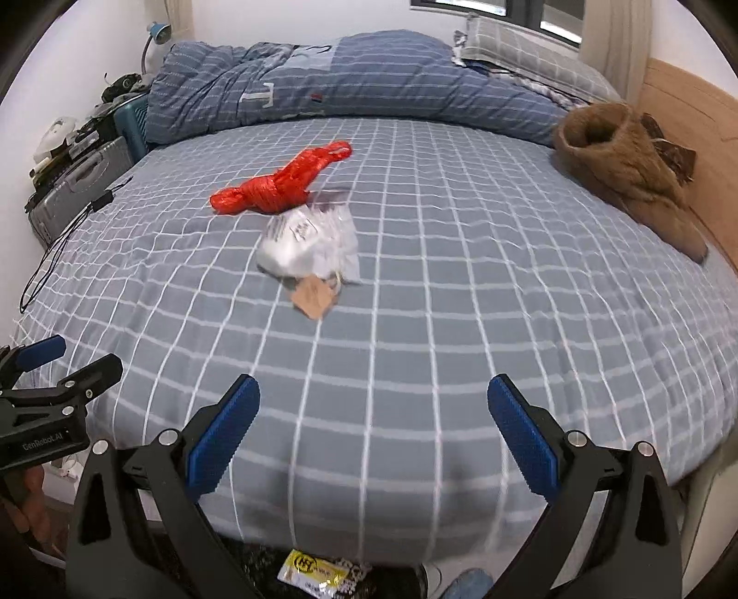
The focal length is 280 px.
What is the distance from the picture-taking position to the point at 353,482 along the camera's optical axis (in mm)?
159

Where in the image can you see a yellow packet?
[313,572]

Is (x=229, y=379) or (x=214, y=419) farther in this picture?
(x=229, y=379)

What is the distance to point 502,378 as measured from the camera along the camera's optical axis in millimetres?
102

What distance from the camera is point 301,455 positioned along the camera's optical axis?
171 mm

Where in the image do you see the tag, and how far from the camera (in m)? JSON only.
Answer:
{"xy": [313, 297], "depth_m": 0.261}

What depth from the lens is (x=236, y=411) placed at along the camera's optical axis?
0.286 ft

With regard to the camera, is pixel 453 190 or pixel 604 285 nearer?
pixel 604 285

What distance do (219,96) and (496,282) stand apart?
39.04 inches

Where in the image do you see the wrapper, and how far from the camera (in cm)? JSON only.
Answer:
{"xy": [309, 243], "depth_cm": 28.4}

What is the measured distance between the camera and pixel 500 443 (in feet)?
0.568

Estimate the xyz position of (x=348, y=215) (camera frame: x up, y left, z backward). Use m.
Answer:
(0.100, 0.032, -0.321)

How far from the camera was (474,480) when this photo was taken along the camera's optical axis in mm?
159

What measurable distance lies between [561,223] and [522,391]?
12.62 inches

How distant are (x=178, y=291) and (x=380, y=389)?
24.7 centimetres

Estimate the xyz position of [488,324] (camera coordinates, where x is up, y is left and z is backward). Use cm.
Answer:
(-2.2, -10.4, -24.8)

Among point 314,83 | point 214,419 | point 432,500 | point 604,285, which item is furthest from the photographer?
point 314,83

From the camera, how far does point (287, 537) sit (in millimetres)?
142

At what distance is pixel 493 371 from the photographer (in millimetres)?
215

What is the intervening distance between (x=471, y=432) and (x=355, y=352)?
112 millimetres

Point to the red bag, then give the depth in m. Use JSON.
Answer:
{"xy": [281, 182], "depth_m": 0.335}
